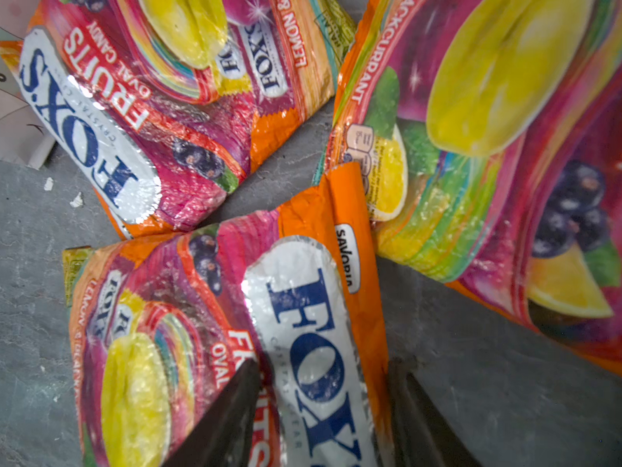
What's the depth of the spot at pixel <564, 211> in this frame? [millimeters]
It's 64 mm away.
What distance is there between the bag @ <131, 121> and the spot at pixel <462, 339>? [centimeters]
That's roughly 16.0 cm.
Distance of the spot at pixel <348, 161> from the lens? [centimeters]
About 10.0 cm from the camera.
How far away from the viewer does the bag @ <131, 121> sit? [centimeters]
Looks like 11.5 cm.
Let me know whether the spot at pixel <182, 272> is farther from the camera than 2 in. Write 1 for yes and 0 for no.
1
